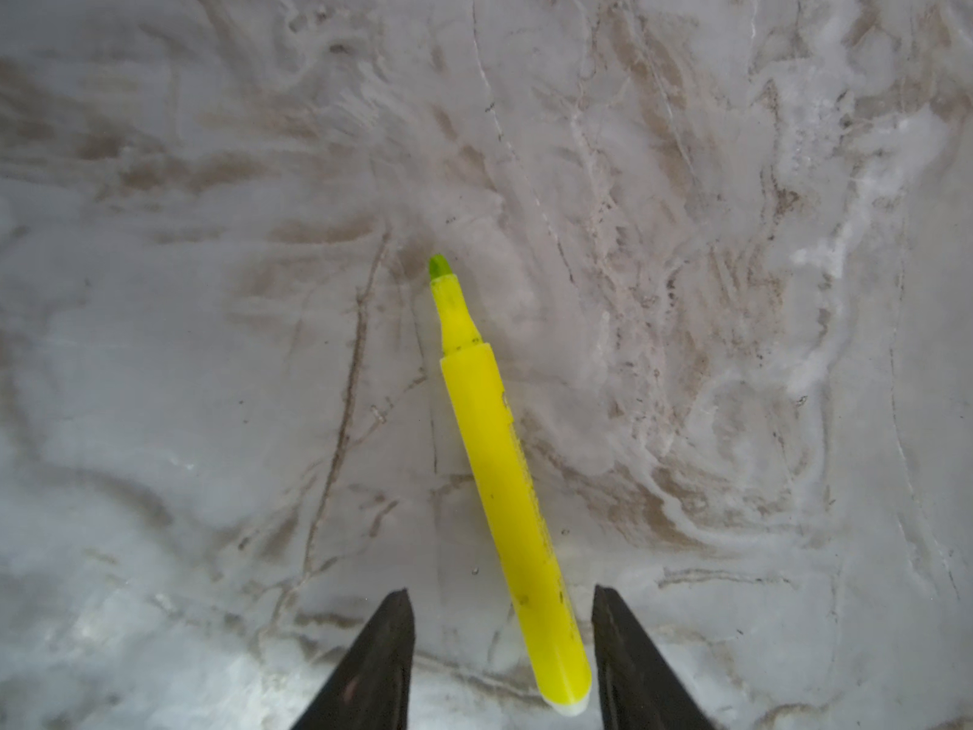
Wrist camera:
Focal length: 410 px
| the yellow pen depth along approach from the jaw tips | 26 mm |
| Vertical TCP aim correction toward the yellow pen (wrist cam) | Up |
